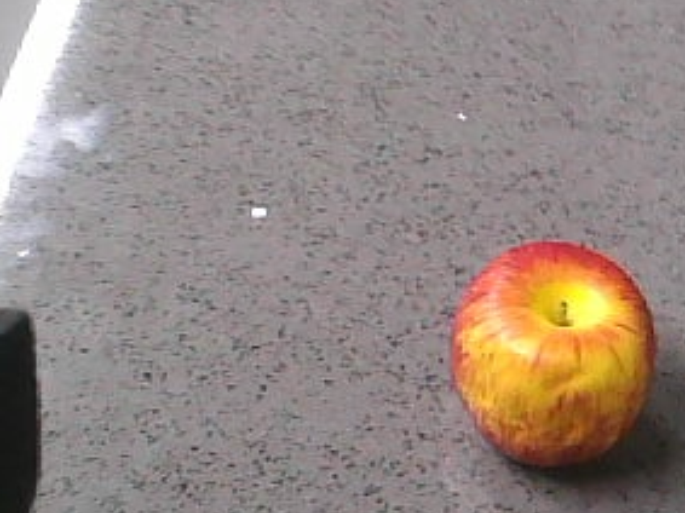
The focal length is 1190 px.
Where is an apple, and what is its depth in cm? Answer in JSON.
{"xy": [555, 332], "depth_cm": 40.7}
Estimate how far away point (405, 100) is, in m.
0.583
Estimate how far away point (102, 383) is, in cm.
46.0
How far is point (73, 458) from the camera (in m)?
0.437
